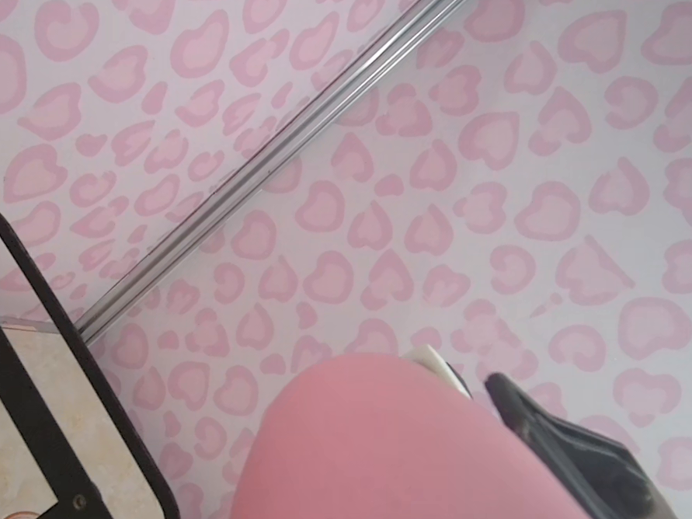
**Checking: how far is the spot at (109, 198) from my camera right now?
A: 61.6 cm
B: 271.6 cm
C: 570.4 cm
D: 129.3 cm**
A: 61.6 cm

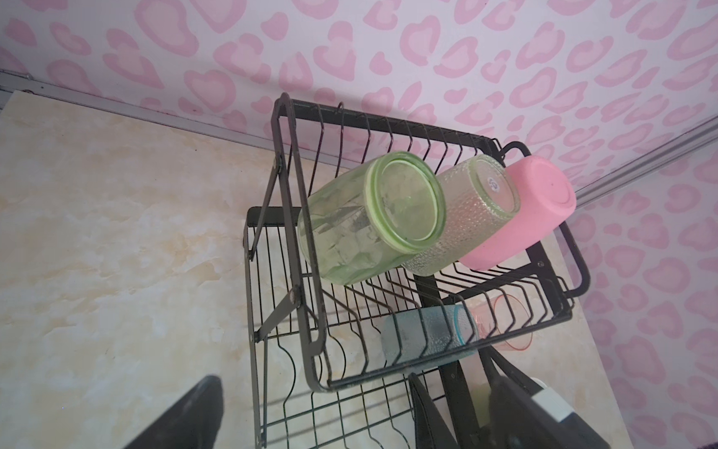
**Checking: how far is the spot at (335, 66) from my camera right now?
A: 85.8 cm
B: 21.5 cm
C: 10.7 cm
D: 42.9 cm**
D: 42.9 cm

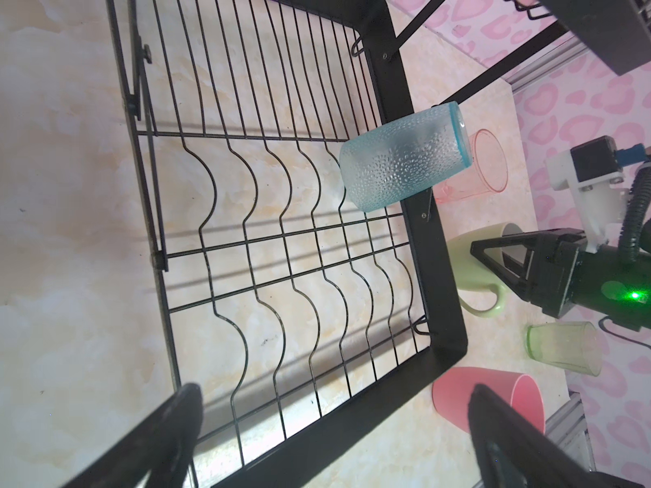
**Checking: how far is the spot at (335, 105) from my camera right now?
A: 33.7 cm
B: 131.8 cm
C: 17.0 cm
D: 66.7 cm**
A: 33.7 cm

